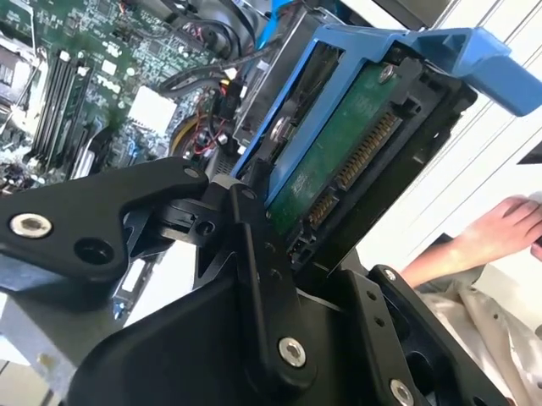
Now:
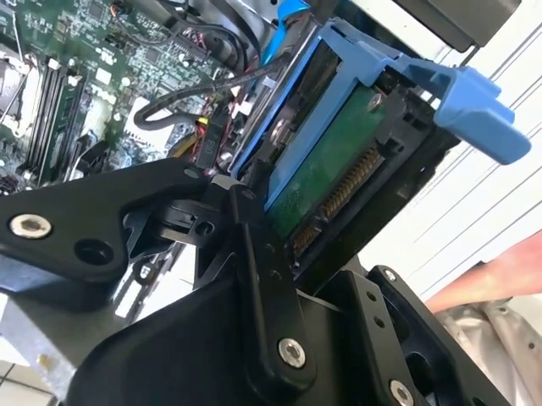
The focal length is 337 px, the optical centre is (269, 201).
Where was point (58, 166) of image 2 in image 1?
[63, 152]
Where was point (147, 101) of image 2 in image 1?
[149, 89]
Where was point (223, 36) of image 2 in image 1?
[218, 30]
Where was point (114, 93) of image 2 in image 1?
[119, 83]
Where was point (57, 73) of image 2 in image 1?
[66, 64]
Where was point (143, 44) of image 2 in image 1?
[146, 38]
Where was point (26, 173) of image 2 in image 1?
[33, 160]
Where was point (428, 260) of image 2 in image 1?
[402, 230]
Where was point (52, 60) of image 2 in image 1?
[63, 52]
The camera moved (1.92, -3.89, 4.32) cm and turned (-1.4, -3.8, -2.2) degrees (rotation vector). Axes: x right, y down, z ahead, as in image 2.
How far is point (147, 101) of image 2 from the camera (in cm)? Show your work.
In image 1: (149, 89)
Lens distortion: small
Without the rotation = (149, 89) rotated by (1.4, 3.8, 2.2) degrees = (177, 78)
Shift in x = 177 - 147 = 30 px
Pixels from centre = 177 - 269 = -92 px
Depth = (focal length · move right - pixels from centre · move ahead) / shift = (337 · 1.92 - (-92) · 4.32) / 30 = (647.04 - (-397.44)) / 30 = 1044.48 / 30 = 34.8 cm
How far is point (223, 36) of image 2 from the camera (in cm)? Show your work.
In image 1: (218, 30)
Lens distortion: small
Without the rotation = (218, 30) rotated by (1.4, 3.8, 2.2) degrees = (247, 19)
Shift in x = 247 - 223 = 24 px
Pixels from centre = 247 - 269 = -22 px
Depth = (focal length · move right - pixels from centre · move ahead) / shift = (337 · 1.92 - (-22) · 4.32) / 24 = (647.04 - (-95.04)) / 24 = 742.08 / 24 = 30.9 cm
